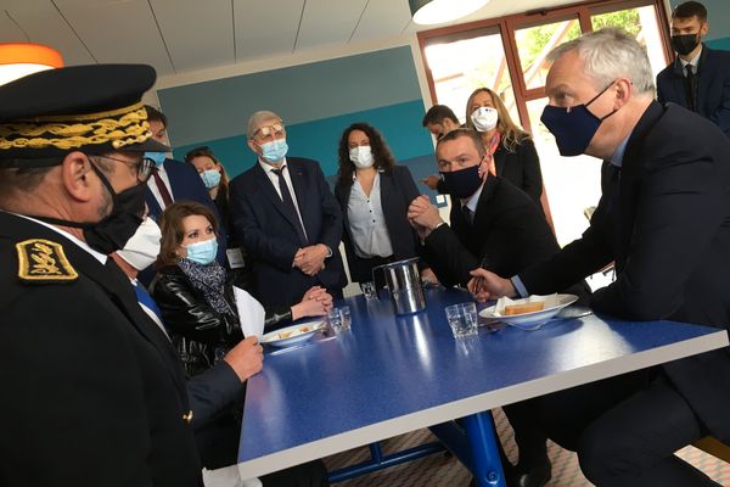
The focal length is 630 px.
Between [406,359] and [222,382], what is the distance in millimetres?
503

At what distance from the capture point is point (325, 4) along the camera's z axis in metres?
5.36

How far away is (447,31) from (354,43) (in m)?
1.07

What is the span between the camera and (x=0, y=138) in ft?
2.99

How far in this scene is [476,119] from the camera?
3768 mm

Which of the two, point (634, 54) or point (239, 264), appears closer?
point (634, 54)

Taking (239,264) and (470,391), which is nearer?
(470,391)

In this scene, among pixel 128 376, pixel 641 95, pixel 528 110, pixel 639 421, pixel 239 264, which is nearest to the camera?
pixel 128 376

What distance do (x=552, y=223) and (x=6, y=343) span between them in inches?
273

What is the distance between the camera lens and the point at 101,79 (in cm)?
95

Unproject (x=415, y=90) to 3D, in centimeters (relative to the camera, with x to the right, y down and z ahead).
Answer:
(54, -164, 679)

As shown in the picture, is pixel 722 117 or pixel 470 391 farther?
pixel 722 117

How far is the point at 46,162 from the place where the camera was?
36.3 inches

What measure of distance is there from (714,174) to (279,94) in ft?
18.5

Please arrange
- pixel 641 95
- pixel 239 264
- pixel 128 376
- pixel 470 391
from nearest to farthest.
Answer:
pixel 128 376
pixel 470 391
pixel 641 95
pixel 239 264

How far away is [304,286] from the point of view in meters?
3.23

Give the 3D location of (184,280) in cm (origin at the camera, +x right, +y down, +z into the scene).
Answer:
(-63, 13, 221)

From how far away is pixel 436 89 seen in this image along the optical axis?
22.7 ft

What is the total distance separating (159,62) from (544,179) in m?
4.23

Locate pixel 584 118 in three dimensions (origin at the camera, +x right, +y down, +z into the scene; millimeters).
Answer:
(568, -323, 1631)

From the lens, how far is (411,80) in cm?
680

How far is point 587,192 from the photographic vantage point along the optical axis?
7.22m

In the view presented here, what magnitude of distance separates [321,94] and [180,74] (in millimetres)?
1439
